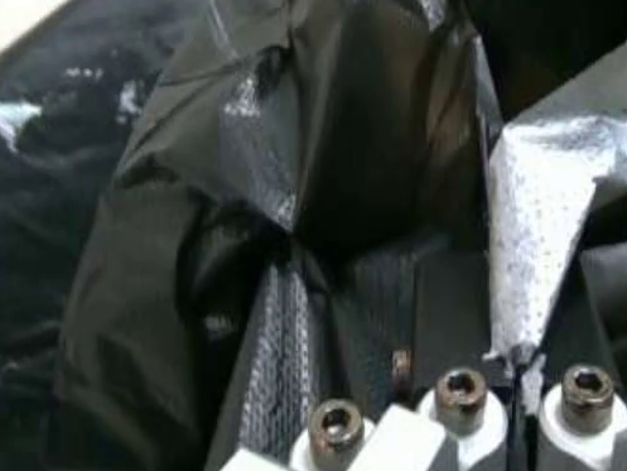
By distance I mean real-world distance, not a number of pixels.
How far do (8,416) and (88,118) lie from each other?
0.069 m

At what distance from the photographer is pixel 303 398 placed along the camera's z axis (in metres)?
0.133

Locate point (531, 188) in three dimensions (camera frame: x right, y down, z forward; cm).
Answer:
(4.5, -0.7, 12.1)

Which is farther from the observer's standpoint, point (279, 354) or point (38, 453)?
point (38, 453)

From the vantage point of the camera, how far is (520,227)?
11.8cm

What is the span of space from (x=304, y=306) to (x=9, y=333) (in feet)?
0.331

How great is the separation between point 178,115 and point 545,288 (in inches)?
3.97

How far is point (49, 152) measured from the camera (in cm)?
19.6

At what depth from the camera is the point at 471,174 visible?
137 mm

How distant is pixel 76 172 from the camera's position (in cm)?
19.9

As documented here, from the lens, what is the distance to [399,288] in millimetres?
143

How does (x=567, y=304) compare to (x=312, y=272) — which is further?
(x=312, y=272)

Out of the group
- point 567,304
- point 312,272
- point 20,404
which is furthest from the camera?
point 20,404

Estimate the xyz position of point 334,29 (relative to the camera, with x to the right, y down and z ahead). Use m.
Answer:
(0.005, -0.034, 0.135)

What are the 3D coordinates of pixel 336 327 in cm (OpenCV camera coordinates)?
(0.6, 1.6, 14.2)

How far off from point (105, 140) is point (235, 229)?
6.6cm

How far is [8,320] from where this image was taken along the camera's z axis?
0.637ft

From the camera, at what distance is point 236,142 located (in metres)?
0.153

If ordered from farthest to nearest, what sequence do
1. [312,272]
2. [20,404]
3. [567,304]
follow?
[20,404] > [312,272] > [567,304]

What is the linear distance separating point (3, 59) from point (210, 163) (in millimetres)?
83

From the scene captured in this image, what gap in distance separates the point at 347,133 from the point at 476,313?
4.3 cm

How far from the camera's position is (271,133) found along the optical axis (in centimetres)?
15.3

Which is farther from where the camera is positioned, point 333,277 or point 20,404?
point 20,404
